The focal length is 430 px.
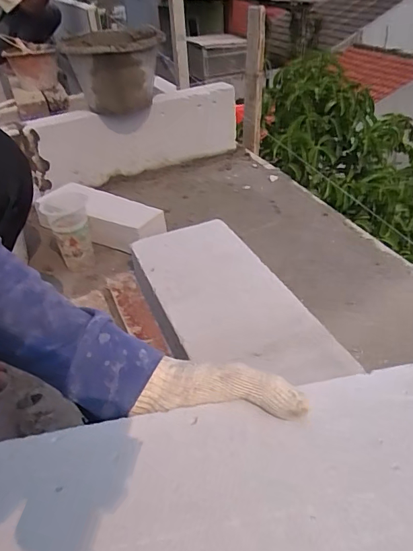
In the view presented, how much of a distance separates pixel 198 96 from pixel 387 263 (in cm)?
67.0

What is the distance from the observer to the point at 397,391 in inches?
14.26

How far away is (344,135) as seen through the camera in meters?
2.518

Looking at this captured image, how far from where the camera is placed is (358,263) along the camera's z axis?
35.15 inches

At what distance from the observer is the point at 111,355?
368 mm

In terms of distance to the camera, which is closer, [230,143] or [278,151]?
[230,143]

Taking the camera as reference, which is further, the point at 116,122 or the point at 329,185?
the point at 329,185

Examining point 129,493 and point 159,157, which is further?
point 159,157

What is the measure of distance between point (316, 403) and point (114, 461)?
165 mm

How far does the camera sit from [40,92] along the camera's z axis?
6.765ft

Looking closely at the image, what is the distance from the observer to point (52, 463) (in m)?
0.322

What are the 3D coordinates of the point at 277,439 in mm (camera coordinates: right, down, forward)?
(54, 125, 333)

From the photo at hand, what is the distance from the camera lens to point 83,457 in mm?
326

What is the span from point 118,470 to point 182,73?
3.898 feet

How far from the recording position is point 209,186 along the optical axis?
3.846 ft

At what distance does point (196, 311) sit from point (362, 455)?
392 millimetres

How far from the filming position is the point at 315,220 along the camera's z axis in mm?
1043

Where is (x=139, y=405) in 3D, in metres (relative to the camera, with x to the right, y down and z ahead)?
(-0.056, 0.109, 0.366)

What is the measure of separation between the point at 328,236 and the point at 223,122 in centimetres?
47.7

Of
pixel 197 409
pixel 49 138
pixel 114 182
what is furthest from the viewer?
pixel 114 182

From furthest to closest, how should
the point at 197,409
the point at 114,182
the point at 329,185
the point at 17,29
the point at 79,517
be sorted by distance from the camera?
the point at 329,185 > the point at 17,29 > the point at 114,182 > the point at 197,409 > the point at 79,517

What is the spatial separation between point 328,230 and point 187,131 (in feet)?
1.613

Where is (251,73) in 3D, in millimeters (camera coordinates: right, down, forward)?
(132, -589, 1267)
